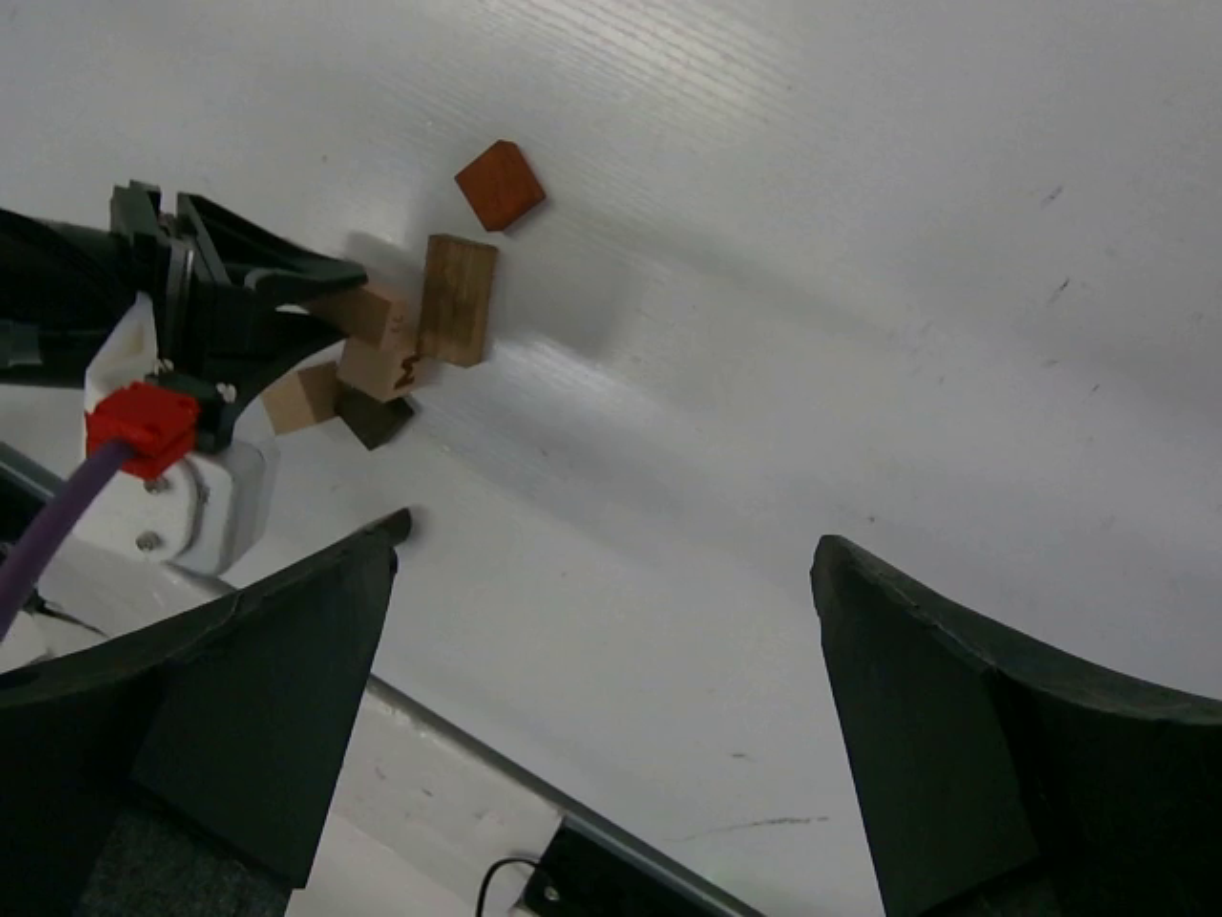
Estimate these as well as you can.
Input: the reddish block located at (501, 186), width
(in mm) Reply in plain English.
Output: The reddish block located at (501, 186) is approximately 33 mm in width.
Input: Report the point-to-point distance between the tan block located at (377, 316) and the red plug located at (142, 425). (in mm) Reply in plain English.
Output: The Euclidean distance from the tan block located at (377, 316) to the red plug measures 170 mm.
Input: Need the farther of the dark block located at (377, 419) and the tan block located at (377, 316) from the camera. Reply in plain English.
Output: Between the dark block located at (377, 419) and the tan block located at (377, 316), the more distant from the lens is the dark block.
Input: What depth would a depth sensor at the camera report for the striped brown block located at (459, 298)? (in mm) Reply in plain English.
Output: The distance between the lens and the striped brown block located at (459, 298) is 361 mm.
